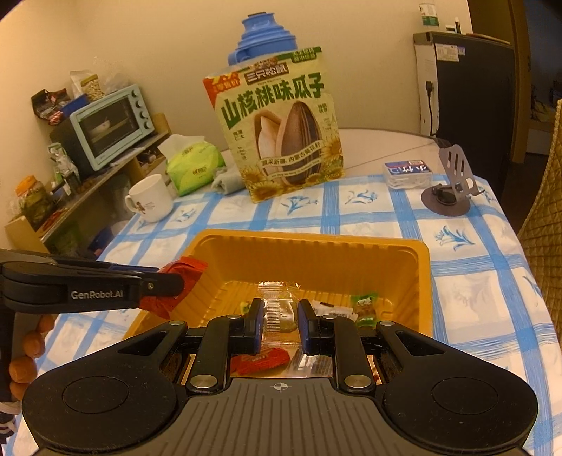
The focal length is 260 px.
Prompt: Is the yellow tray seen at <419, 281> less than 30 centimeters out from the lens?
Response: yep

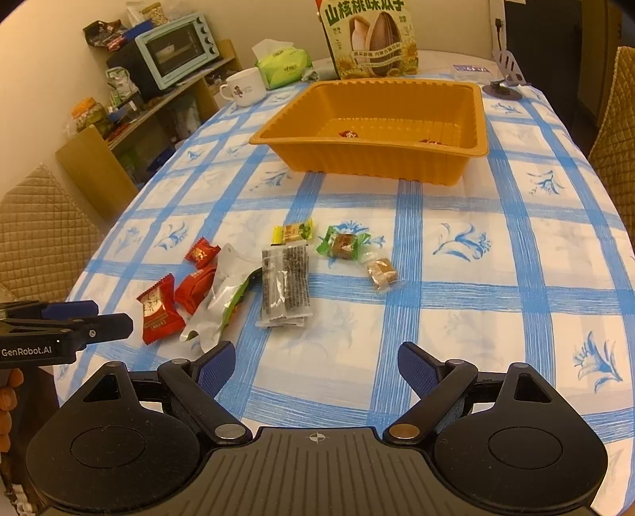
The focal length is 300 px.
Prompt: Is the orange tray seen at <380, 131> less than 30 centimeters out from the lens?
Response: nope

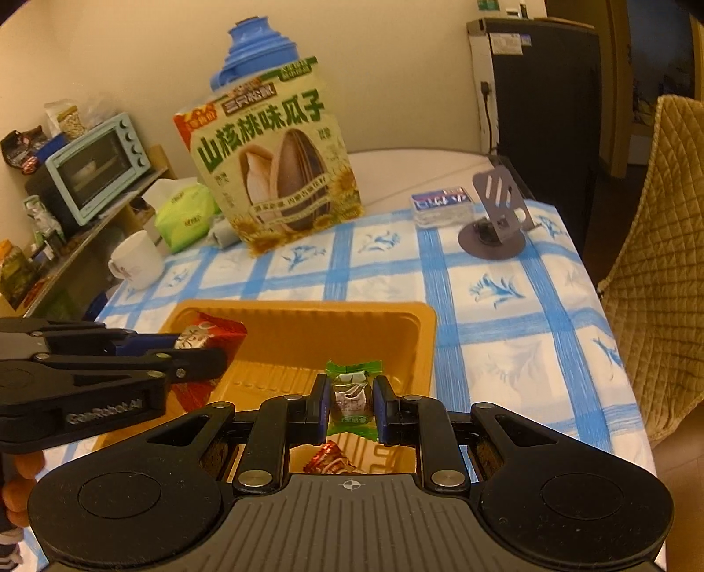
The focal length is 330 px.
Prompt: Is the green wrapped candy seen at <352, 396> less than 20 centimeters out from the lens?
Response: yep

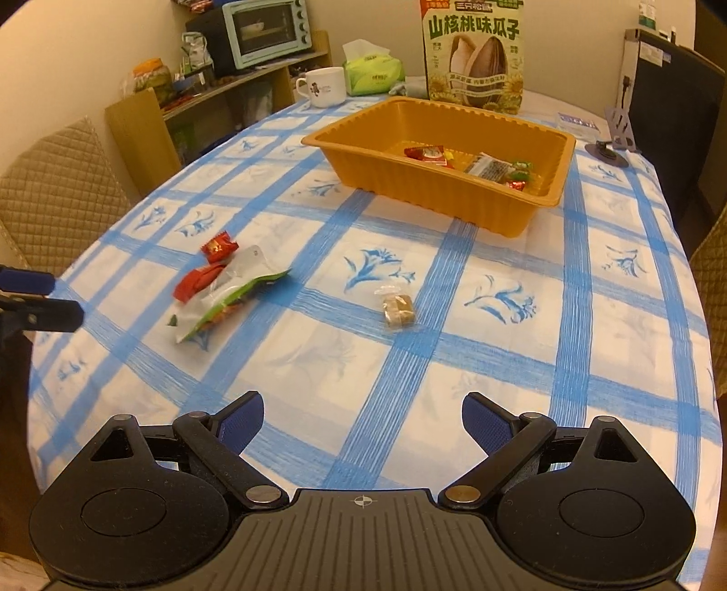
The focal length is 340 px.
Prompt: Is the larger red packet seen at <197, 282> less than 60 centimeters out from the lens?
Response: yep

